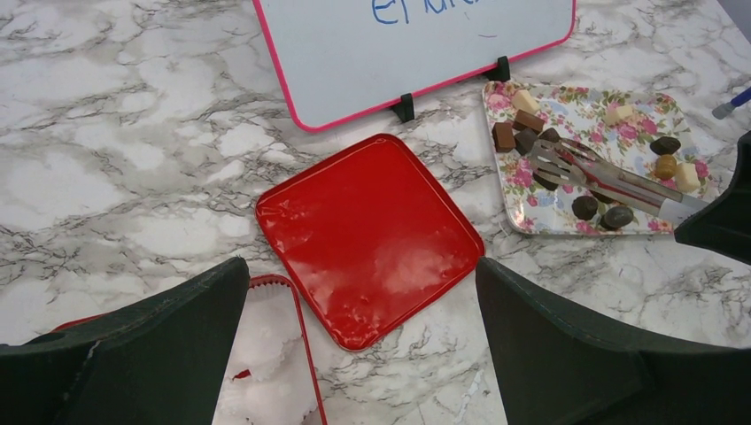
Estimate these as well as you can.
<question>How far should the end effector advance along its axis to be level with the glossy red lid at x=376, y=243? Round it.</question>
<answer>15 centimetres</answer>
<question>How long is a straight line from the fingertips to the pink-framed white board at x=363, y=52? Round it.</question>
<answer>32 centimetres</answer>
